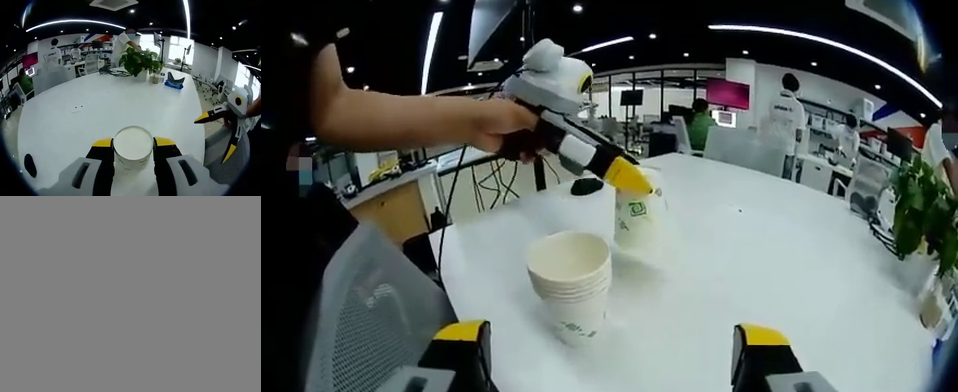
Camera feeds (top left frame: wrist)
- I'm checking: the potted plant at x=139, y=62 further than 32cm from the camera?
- yes
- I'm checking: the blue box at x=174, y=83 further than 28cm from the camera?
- yes
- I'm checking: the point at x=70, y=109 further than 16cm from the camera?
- yes
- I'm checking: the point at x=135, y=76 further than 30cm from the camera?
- yes
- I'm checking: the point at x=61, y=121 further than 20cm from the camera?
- yes
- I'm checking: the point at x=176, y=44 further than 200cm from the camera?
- yes
